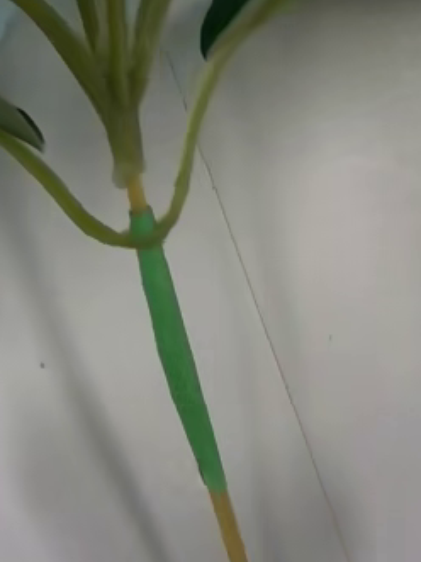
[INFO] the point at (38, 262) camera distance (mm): 134
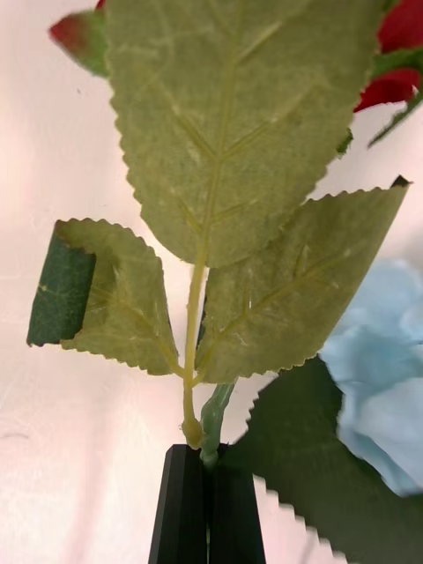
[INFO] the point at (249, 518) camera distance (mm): 83
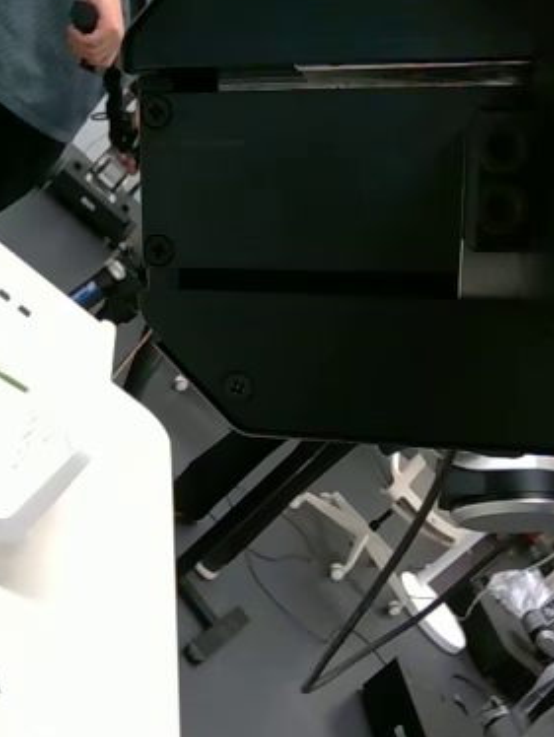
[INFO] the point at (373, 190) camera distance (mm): 105
